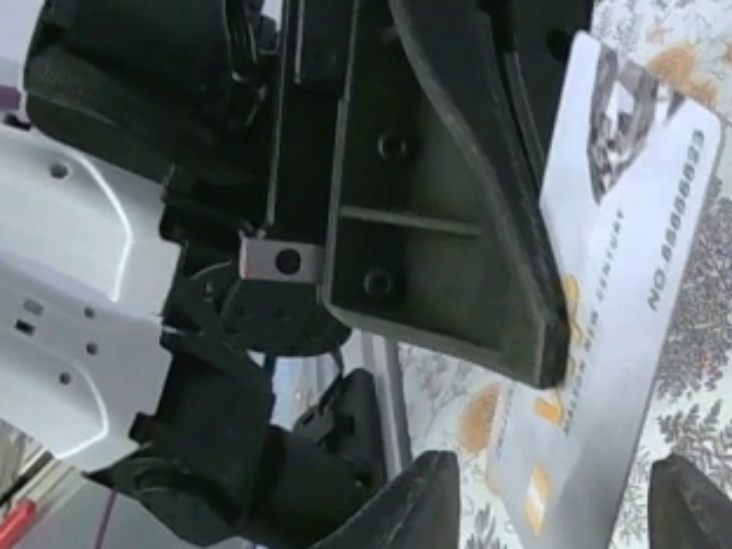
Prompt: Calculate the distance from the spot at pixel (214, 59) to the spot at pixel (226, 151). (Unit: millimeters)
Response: 28 mm

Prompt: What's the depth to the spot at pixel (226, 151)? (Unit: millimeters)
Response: 314 mm

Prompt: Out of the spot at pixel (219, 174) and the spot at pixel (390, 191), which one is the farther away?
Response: The spot at pixel (219, 174)

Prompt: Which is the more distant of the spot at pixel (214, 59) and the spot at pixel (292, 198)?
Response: The spot at pixel (214, 59)

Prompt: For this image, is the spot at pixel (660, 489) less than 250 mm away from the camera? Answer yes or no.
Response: Yes

